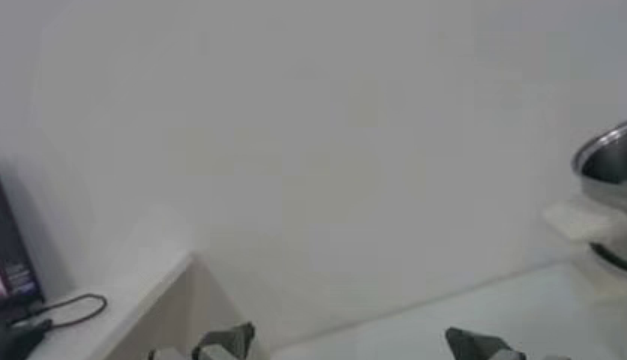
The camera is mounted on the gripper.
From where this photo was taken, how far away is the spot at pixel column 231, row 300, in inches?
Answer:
31.1 in
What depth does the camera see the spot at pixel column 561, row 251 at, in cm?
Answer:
71.1 cm
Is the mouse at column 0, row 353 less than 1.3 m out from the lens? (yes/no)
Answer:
yes
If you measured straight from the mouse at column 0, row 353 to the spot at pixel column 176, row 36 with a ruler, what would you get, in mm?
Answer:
454 mm
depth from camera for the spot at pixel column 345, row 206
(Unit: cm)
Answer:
73.7 cm
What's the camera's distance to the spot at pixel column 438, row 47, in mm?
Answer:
678 mm
